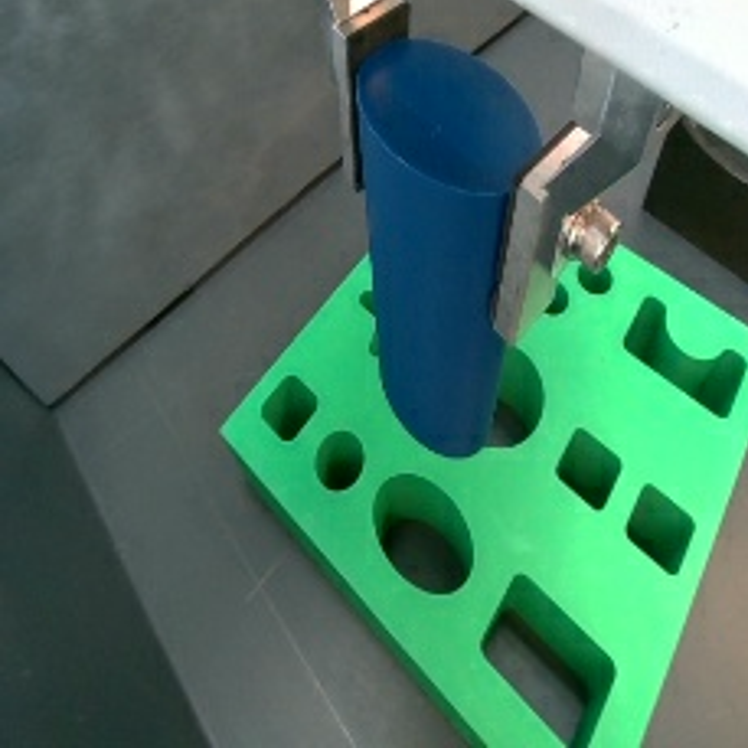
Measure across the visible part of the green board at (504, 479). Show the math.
Physical size ≈ 24.6 cm
Edges: (252, 389), (707, 552)
Size in pixels = sqrt((707 - 252)^2 + (552 - 389)^2) = 483 px
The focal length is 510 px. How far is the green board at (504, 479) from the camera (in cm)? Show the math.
Distance = focal length * physical size / size in pixels = 510 * 24.6 / 483 = 26.0 cm
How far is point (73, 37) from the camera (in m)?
0.35
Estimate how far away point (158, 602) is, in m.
0.29
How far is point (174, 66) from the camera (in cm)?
38.0
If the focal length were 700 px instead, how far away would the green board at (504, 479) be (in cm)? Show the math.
Distance = focal length * physical size / size in pixels = 700 * 24.6 / 483 = 35.7 cm
